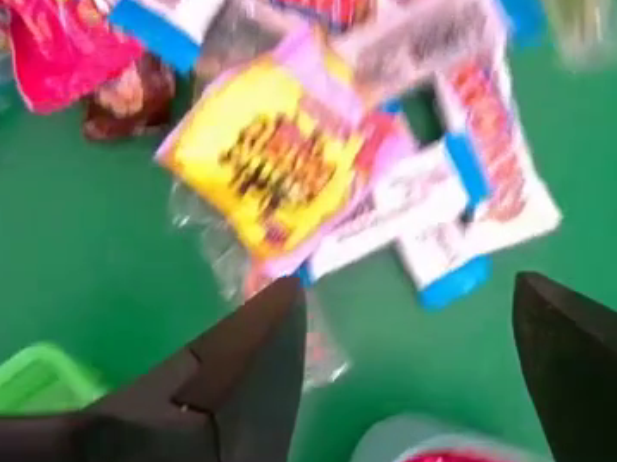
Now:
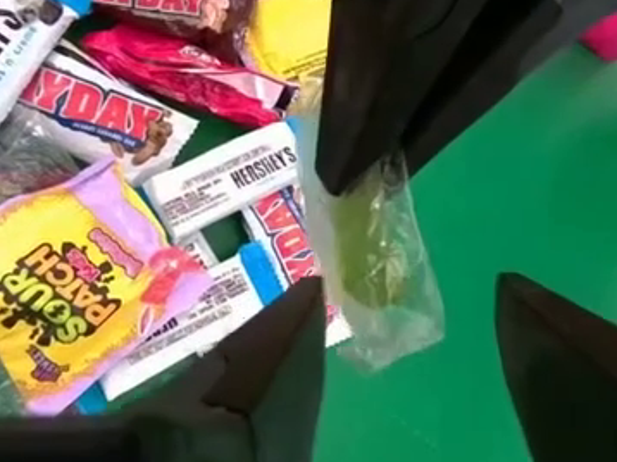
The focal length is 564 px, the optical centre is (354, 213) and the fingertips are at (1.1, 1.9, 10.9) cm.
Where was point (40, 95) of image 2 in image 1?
out of view
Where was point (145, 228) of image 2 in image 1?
[348, 96]
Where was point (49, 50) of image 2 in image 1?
out of view
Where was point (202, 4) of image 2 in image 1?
out of view
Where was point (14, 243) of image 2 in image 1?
[237, 114]
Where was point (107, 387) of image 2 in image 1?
[314, 263]
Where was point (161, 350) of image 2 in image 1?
[363, 232]
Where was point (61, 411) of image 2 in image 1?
[285, 275]
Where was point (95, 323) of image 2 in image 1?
[310, 193]
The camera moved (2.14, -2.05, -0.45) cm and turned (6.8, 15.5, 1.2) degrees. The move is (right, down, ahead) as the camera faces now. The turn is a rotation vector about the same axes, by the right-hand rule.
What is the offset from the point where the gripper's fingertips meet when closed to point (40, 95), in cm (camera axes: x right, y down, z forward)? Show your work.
Same point in image 1: out of view, so can't triangulate
Depth ≈ 21.8 cm
Right of the camera = (x − centre x) × depth ÷ focal length = (40 − 354) × 21.8 ÷ 564 = -12.1 cm
Down from the camera = (y − centre y) × depth ÷ focal length = (95 − 213) × 21.8 ÷ 564 = -4.6 cm
From the fingertips = (right, down, depth) − fingertips = (-12.1, -4.6, 21.8) − (1.1, 1.9, 10.9) = (-13.2, -6.5, 10.9) cm
Between the fingers? no
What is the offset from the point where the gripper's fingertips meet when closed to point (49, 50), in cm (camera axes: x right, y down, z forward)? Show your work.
Same point in image 1: out of view, so can't triangulate
Depth ≈ 21.9 cm
Right of the camera ≈ -12.0 cm
Down from the camera ≈ -6.4 cm
From the fingertips = (right, down, depth) − fingertips = (-12.0, -6.4, 21.9) − (1.1, 1.9, 10.9) = (-13.1, -8.3, 11.0) cm
Between the fingers? no
